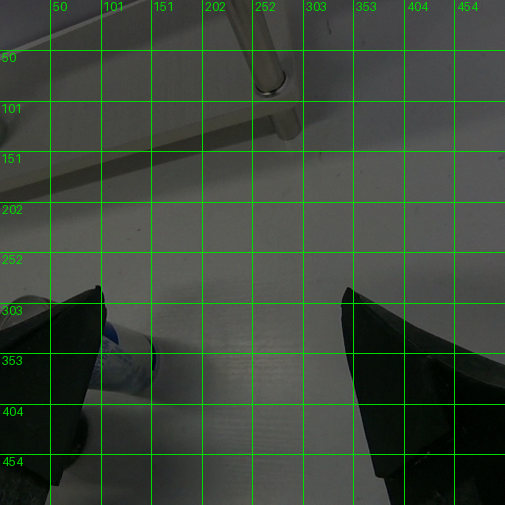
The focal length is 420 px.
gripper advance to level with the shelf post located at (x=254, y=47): 0.23 m.
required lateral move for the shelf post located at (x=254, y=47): Right.
